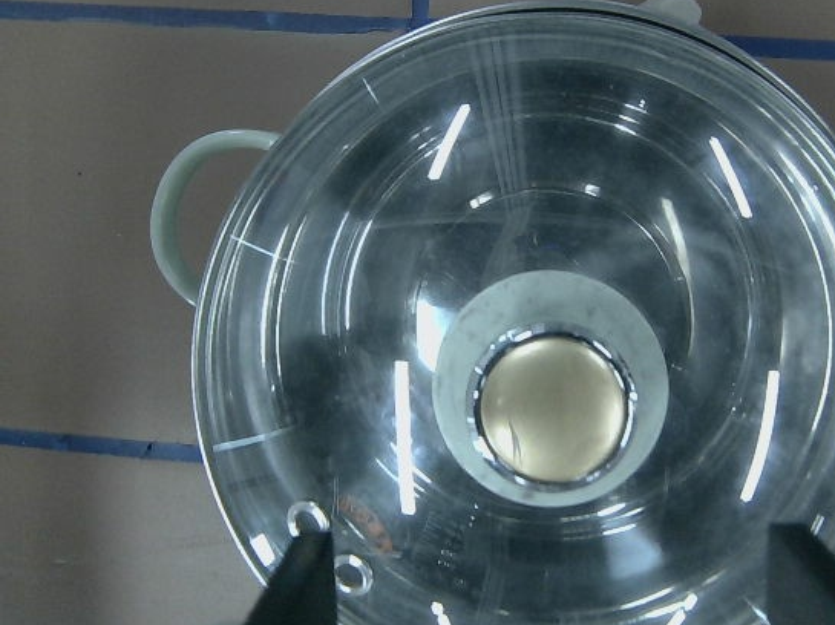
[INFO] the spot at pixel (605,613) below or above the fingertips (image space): Below
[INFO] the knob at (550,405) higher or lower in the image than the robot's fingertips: Higher
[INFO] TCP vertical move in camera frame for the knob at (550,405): Up
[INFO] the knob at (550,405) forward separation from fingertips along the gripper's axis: 2.7 cm
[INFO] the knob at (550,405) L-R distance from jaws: Right: 0.3 cm
